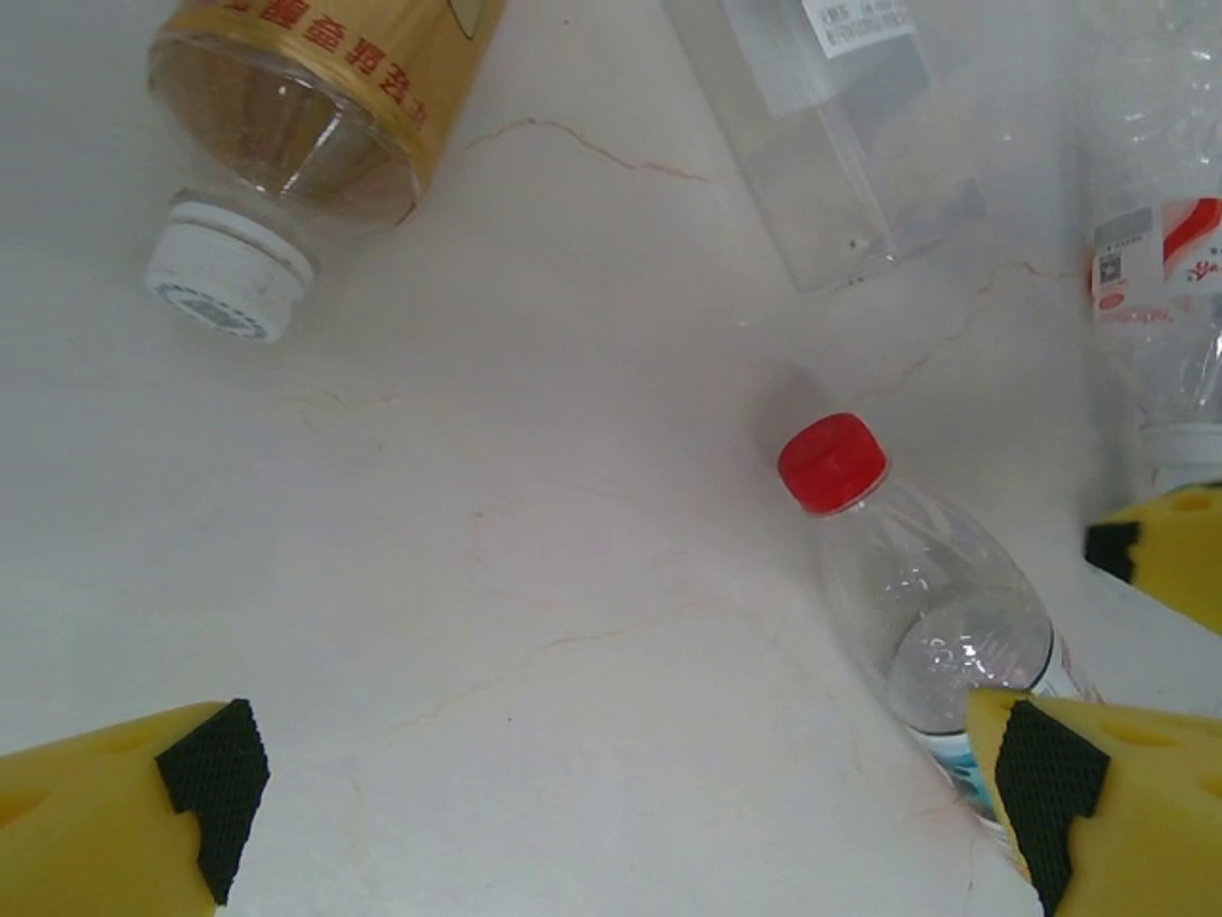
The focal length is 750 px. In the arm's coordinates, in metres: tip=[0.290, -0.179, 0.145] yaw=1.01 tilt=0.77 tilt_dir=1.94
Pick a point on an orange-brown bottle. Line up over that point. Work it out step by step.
Orange-brown bottle: pixel (316, 109)
Spot straight below the gripper: (388, 648)
Error right in the picture ~ -0.032 m
Error up in the picture ~ 0.116 m
Picture right, in the arm's axes = (cos(yaw), sin(yaw)) = (cos(1.01), sin(1.01)) = (0.532, 0.847)
Picture up, in the arm's axes = (-sin(yaw), cos(yaw)) = (-0.847, 0.532)
Move = error right * picture right + error up * picture up = -0.032 * (0.532, 0.847) + 0.116 * (-0.847, 0.532) = (-0.115, 0.035) m
Target = tip + move = (0.290, -0.179) + (-0.115, 0.035) = (0.175, -0.144) m
Distance to move = sqrt((-0.115)**2 + 0.035**2) = 0.120 m
Lined up before the move (within 0.02 m)? 0.120 >= 0.02, so no
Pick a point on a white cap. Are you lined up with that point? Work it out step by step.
White cap: pixel (218, 266)
Spot straight below the gripper: (388, 648)
Error right in the picture ~ -0.047 m
Error up in the picture ~ 0.083 m
Picture right, in the arm's axes = (cos(yaw), sin(yaw)) = (cos(1.01), sin(1.01)) = (0.532, 0.847)
Picture up, in the arm's axes = (-sin(yaw), cos(yaw)) = (-0.847, 0.532)
Move = error right * picture right + error up * picture up = -0.047 * (0.532, 0.847) + 0.083 * (-0.847, 0.532) = (-0.095, 0.004) m
Target = tip + move = (0.290, -0.179) + (-0.095, 0.004) = (0.195, -0.175) m
Distance to move = sqrt((-0.095)**2 + 0.004**2) = 0.095 m
Lined up (within 0.02 m)? 0.095 >= 0.02, so no
